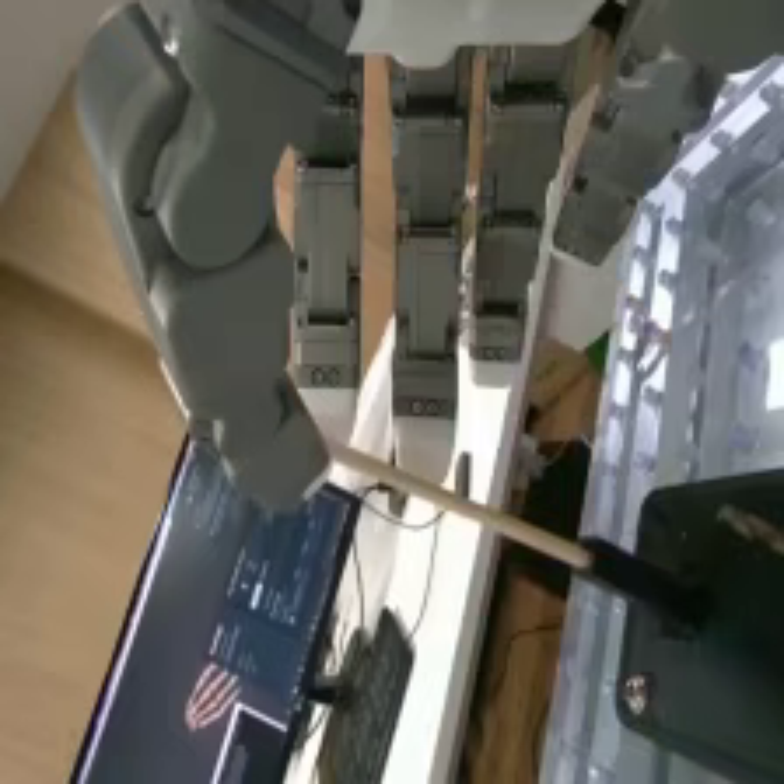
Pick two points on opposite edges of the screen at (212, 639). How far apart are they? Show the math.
Real size ≈ 32.9 cm
Edges: (127, 610), (313, 673)
Size in pixels = sqrt((313 - 127)^2 + (673 - 610)^2) = 196 px
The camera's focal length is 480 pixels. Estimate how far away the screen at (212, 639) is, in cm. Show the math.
Distance = focal length * real size / size in pixels = 480 * 32.9 / 196 = 80.6 cm
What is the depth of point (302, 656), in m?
0.816
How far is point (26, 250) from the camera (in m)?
2.384
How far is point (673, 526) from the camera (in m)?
0.181
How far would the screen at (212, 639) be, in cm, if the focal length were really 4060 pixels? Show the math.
Distance = focal length * real size / size in pixels = 4060 * 32.9 / 196 = 681.5 cm
